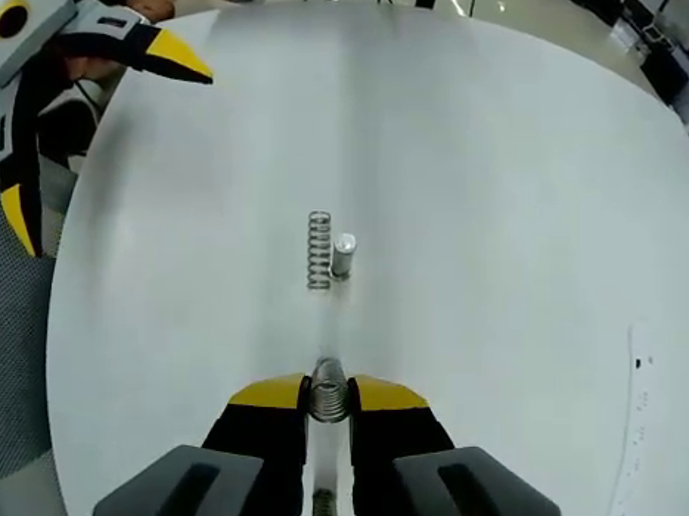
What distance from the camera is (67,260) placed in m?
0.20

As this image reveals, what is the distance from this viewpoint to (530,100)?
29.1cm

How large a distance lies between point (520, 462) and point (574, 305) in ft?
0.47

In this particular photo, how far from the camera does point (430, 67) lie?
0.950 ft

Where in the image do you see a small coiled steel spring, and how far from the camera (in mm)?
(326, 392), 110 mm

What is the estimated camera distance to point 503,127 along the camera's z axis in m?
0.27

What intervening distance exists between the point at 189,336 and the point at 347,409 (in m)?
0.14

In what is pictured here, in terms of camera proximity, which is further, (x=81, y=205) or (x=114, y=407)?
(x=81, y=205)

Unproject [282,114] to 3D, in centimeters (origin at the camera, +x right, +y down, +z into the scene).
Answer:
(-5.4, -12.9, 25.6)

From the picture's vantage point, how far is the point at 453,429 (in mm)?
191

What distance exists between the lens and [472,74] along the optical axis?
29.3cm

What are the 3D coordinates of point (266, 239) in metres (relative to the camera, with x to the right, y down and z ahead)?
(-0.057, -0.013, 0.222)

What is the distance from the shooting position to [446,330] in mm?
212

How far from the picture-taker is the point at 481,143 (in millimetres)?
262

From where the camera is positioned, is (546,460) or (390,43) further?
(390,43)

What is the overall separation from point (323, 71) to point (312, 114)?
64 mm

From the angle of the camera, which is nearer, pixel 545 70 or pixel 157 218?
pixel 157 218

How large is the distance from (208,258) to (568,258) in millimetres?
308
